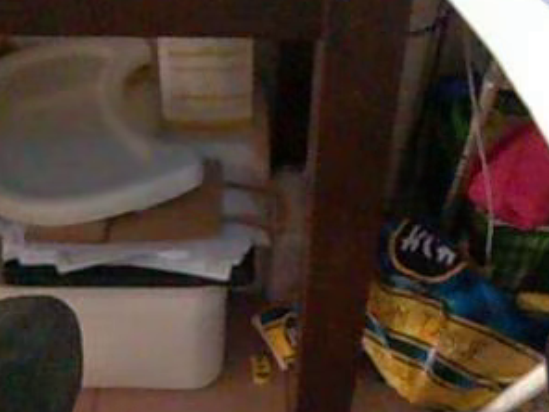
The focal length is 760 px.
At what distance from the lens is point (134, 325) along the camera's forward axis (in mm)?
911

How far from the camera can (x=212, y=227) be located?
910 millimetres

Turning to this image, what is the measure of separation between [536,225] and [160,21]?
1.941 ft

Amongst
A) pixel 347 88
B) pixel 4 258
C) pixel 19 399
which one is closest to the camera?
pixel 19 399

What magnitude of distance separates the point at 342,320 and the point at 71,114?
20.97 inches

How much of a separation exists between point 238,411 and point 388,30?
1.966ft

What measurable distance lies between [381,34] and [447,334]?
1.434ft

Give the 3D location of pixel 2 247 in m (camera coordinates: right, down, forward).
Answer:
(-0.320, 0.050, 0.882)

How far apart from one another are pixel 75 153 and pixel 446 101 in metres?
0.53

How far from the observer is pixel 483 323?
85.1 centimetres

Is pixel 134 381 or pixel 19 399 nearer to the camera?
pixel 19 399

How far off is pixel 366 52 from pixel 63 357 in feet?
1.58

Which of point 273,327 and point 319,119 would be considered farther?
point 273,327

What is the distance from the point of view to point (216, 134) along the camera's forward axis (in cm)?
103.2

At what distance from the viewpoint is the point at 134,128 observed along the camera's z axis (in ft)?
3.32

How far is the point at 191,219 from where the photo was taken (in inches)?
36.10

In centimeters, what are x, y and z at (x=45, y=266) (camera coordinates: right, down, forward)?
(-26.6, 7.1, 86.8)

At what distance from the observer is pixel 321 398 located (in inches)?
29.99

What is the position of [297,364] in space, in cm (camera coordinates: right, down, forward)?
(2.4, 16.0, 74.4)

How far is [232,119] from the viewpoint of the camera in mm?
1045

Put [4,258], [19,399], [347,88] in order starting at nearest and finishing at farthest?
[19,399] → [347,88] → [4,258]

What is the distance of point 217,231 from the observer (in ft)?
2.97

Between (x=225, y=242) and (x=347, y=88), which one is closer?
(x=347, y=88)
